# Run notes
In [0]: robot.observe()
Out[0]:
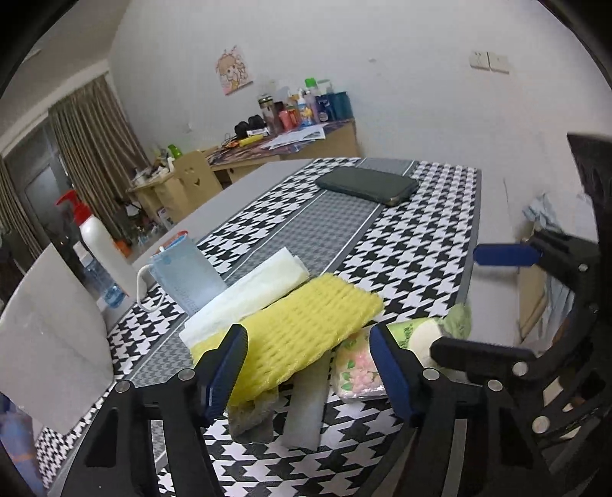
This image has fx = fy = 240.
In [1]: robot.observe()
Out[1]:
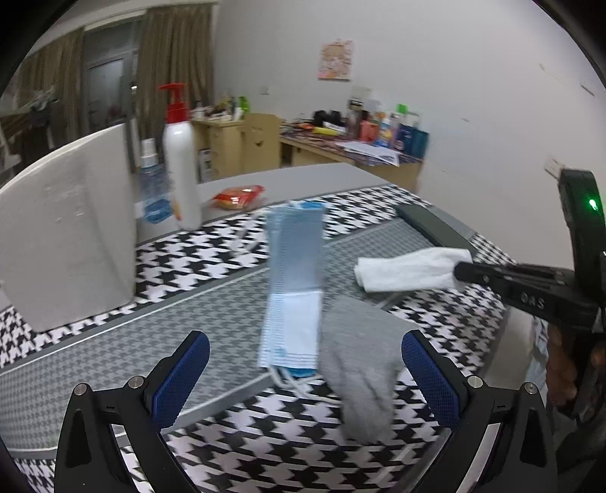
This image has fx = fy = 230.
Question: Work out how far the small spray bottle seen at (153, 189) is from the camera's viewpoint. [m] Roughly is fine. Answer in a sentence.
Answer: I'd estimate 0.28 metres.

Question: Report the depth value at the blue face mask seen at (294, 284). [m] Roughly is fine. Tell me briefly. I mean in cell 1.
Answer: Around 0.21 metres.

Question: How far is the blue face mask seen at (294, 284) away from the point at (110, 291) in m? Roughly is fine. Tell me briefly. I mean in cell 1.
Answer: Roughly 0.18 metres in a straight line.

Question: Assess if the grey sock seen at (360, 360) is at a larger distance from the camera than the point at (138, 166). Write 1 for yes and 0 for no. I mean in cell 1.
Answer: 0

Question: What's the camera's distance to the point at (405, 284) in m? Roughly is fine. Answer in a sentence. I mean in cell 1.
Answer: I'd say 0.21 metres.

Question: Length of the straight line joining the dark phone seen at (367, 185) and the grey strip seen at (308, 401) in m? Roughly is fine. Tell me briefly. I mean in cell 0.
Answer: Looks like 0.29 metres.

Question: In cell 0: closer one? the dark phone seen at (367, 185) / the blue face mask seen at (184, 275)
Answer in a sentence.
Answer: The blue face mask is nearer the lens.

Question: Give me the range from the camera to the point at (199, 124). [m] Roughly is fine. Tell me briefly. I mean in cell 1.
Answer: Depth: 1.96 metres.

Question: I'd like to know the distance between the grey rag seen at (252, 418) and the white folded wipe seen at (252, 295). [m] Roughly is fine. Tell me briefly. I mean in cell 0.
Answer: Roughly 0.09 metres.

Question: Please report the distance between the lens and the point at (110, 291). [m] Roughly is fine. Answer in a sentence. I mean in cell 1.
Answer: I'd say 0.16 metres.

